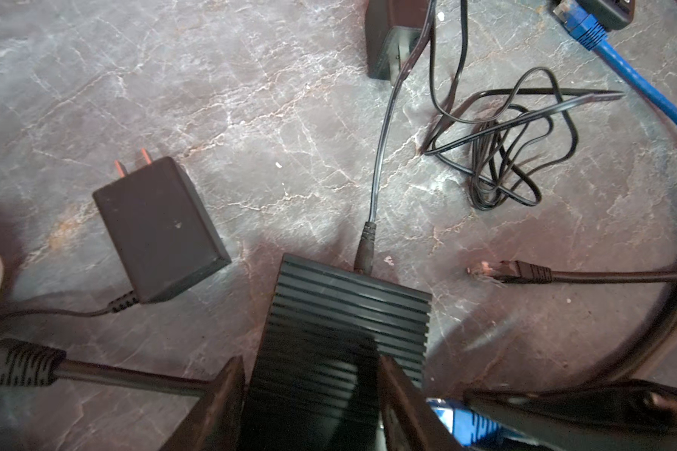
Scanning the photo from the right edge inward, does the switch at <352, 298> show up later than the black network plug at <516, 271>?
yes
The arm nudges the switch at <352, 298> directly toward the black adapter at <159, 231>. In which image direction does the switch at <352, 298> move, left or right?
left
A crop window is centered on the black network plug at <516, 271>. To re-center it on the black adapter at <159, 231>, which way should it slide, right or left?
left
